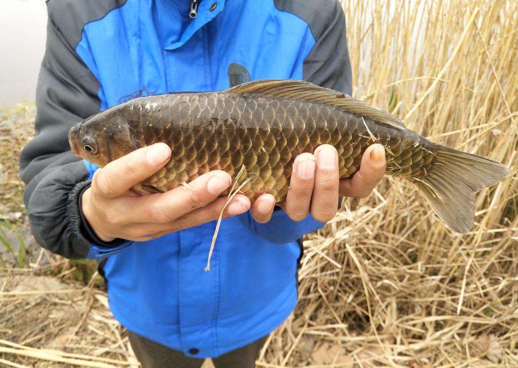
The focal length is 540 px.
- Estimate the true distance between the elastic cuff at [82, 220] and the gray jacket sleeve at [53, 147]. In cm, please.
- approx 10.4 cm
